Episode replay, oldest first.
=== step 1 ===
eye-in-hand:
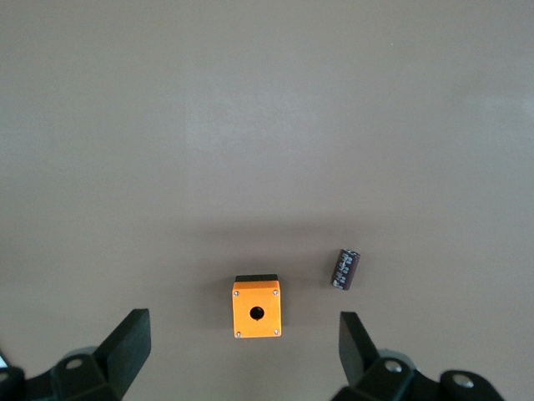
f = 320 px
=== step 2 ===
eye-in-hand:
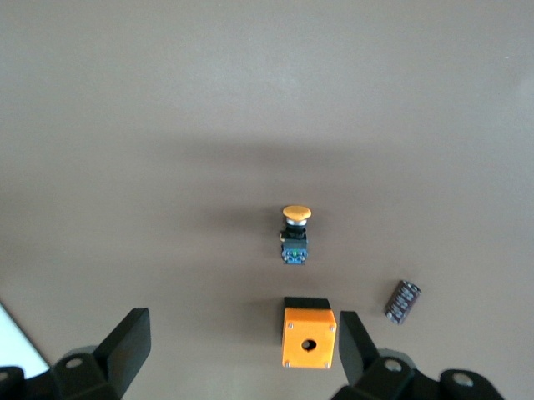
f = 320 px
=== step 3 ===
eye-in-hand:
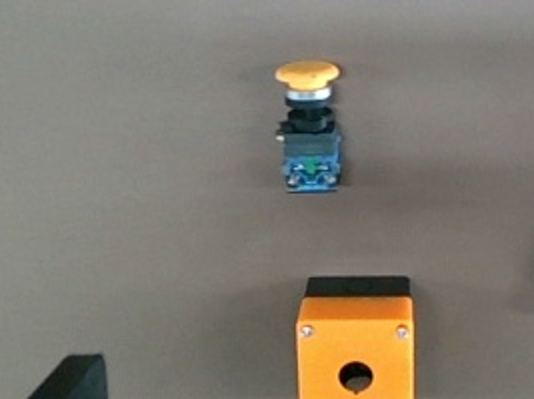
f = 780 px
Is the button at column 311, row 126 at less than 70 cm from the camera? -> yes
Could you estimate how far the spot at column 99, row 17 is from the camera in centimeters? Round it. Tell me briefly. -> It's about 50 cm away.
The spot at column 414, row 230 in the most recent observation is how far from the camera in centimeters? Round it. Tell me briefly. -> Somewhere near 52 cm.
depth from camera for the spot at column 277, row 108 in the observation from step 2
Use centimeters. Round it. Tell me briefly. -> It's about 42 cm away.
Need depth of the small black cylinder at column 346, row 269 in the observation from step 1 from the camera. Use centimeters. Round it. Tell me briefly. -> Looks like 52 cm.
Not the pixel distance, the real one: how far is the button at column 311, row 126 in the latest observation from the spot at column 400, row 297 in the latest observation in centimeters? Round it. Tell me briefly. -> ~13 cm
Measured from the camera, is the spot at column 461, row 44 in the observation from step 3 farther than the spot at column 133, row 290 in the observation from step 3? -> no
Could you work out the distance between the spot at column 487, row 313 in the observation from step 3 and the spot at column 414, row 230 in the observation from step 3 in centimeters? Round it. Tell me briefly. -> It's about 8 cm.
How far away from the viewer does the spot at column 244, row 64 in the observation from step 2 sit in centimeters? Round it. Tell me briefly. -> Its depth is about 41 cm.
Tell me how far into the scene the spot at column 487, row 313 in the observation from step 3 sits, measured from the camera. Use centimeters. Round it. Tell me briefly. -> That's 54 cm.
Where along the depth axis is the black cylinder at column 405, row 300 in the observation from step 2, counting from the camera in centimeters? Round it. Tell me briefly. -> 48 cm.
